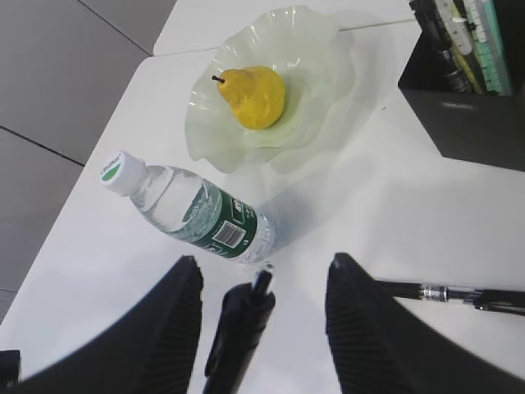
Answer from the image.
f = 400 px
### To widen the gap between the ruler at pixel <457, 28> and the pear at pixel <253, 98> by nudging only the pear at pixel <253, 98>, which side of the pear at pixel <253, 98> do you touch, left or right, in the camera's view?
Right

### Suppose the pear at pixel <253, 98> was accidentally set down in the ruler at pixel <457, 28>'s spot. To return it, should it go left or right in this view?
Left

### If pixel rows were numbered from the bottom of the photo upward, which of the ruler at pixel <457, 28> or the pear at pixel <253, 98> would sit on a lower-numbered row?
The pear

